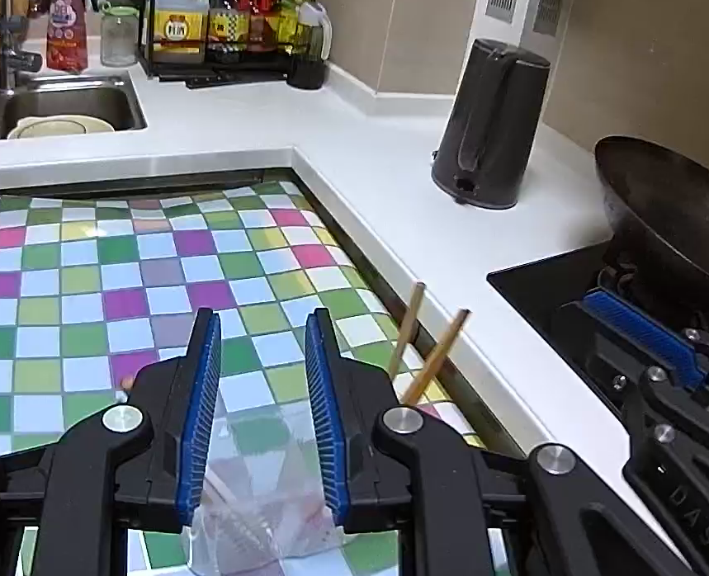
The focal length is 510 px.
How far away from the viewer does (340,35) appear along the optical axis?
1041mm

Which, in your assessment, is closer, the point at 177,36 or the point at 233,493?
the point at 233,493

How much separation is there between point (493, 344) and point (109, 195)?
1.977ft

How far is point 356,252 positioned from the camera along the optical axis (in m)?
0.757

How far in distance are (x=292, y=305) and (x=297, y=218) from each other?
19.0 centimetres

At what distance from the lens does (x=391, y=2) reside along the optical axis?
867mm

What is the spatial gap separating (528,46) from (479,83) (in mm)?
363

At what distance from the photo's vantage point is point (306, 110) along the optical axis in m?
0.990

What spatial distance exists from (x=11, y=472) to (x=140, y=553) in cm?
34.3

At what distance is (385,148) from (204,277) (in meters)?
0.462

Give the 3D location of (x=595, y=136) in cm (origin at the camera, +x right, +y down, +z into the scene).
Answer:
(52.2, -29.1, 95.7)

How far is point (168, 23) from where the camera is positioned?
936 millimetres

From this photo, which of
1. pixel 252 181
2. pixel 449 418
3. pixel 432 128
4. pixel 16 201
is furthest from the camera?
pixel 432 128

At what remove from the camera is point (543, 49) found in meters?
0.939

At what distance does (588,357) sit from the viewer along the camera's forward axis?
0.551ft

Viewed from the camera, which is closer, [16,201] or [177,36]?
[16,201]

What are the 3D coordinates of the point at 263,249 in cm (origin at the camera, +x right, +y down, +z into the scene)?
(-12.0, -5.0, 66.5)

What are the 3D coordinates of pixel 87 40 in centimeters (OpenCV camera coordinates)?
(-65.1, -59.7, 101.3)

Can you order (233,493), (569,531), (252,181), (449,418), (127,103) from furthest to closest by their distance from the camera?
(127,103), (252,181), (449,418), (233,493), (569,531)

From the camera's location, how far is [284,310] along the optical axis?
0.591 metres

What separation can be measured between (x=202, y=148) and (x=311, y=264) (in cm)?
28.7

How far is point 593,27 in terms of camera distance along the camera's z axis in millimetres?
875

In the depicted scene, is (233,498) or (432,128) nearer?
(233,498)
